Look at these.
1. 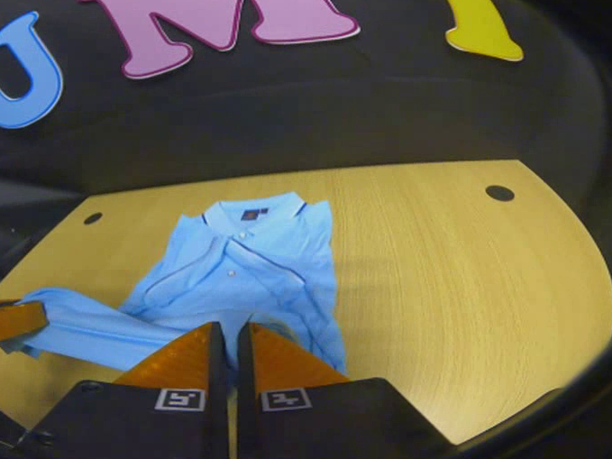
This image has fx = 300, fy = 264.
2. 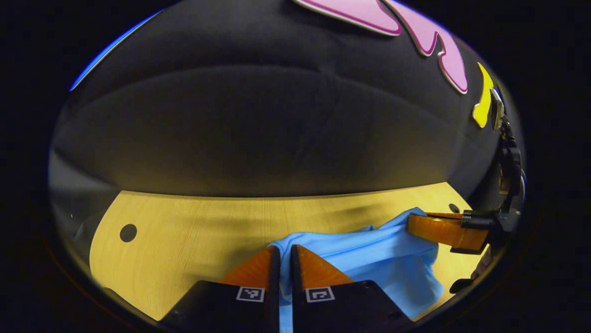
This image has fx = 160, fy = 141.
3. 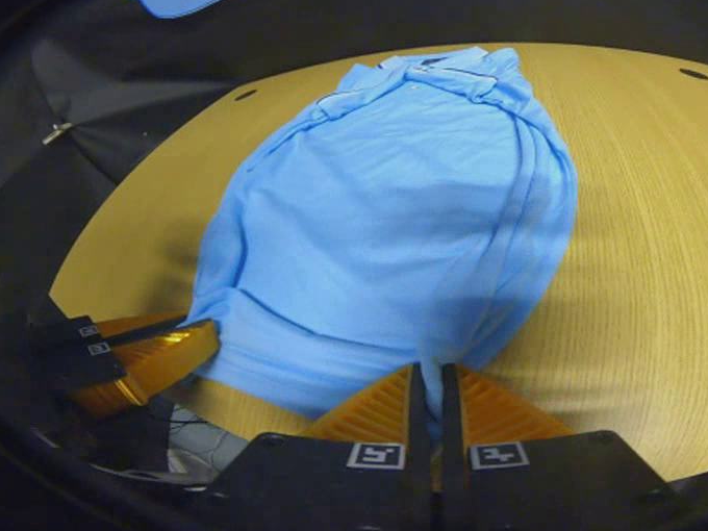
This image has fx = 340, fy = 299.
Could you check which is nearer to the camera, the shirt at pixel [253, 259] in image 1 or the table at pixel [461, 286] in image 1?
table
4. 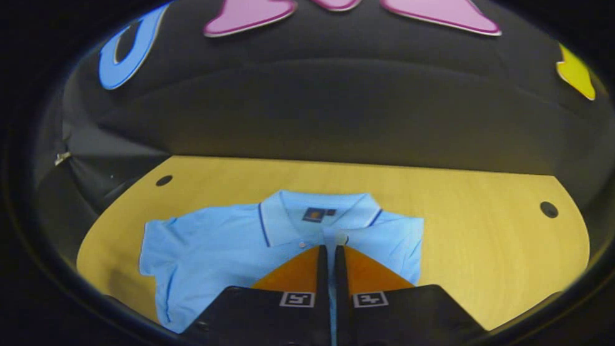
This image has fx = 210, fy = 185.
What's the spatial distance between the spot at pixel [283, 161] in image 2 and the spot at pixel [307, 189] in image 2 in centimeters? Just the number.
9.8
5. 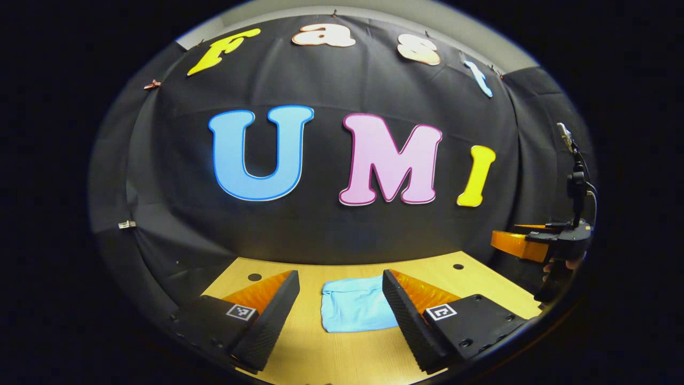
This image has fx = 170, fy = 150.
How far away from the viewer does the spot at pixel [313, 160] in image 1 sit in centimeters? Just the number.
56.2
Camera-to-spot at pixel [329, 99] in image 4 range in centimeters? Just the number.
27.9
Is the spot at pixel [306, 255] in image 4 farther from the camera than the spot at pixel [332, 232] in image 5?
No
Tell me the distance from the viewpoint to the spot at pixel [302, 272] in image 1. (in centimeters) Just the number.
36.7
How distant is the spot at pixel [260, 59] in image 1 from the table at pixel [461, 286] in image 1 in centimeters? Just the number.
46.0
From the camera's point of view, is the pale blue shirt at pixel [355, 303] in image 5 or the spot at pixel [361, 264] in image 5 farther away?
spot at pixel [361, 264] in image 5
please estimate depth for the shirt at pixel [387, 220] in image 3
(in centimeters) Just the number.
23.3
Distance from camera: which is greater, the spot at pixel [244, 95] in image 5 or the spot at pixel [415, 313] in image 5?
spot at pixel [244, 95] in image 5
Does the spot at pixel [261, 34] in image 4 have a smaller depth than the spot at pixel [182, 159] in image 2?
No
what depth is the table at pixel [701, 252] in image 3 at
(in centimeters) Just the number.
12.1
